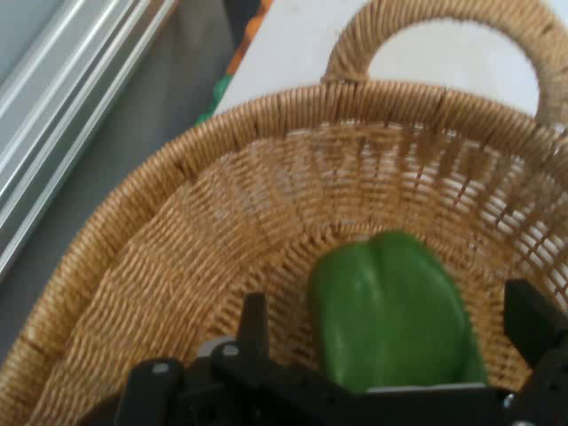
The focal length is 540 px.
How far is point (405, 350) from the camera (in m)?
0.206
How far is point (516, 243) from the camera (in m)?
0.276
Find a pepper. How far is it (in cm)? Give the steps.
Pixel: (390, 311)
Opposite edges: (313, 338), (462, 300)
Size in pixels = sqrt((462 - 313)**2 + (338 - 300)**2) = 154 px
True size ~ 6.2 cm
Distance = focal length * true size / size in pixels = 540 * 6.2 / 154 = 21.7 cm
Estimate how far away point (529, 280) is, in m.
0.271
